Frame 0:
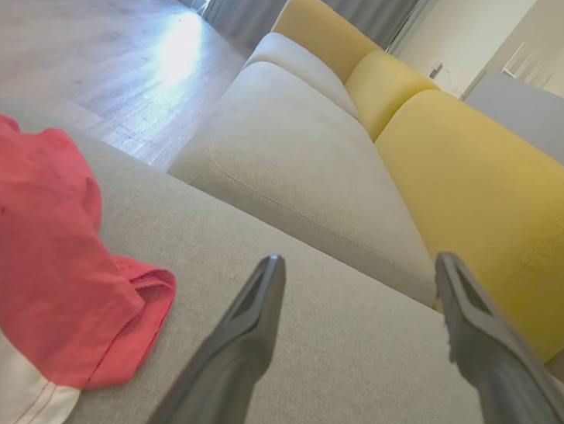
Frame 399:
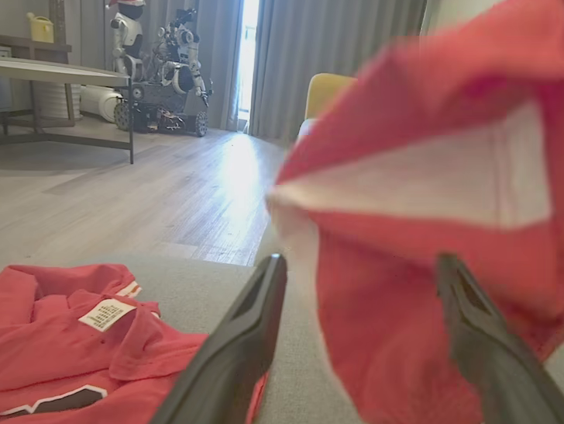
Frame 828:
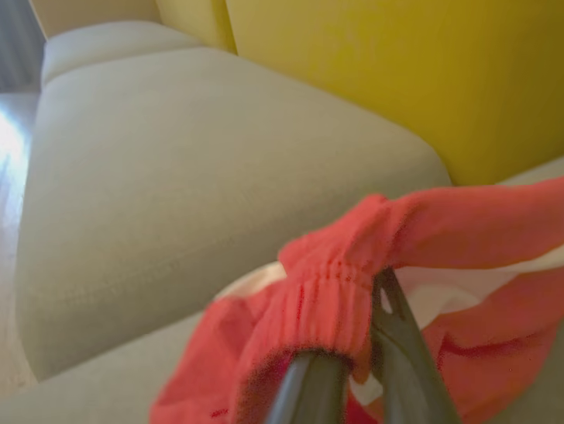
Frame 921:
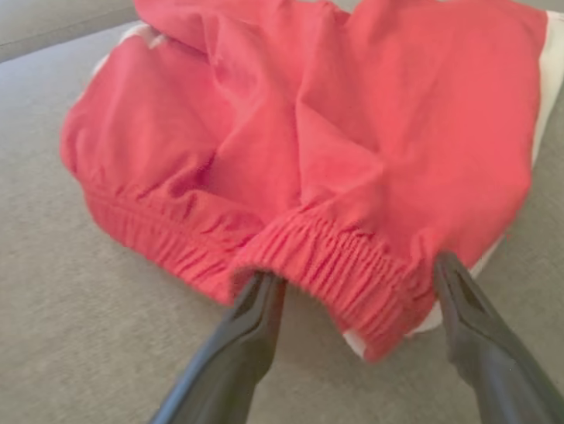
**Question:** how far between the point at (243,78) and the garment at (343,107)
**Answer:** Approximately 5cm.

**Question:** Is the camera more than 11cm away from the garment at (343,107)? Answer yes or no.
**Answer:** yes

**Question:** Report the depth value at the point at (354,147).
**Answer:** Approximately 14cm.

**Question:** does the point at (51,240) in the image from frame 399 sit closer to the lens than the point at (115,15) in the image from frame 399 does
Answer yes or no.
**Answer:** yes

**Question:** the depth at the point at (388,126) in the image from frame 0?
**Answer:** Estimated at 162cm.

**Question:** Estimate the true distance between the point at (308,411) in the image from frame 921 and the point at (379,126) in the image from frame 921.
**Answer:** Just about 13cm.

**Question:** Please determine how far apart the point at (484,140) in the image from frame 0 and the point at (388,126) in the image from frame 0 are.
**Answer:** They're about 69cm apart.

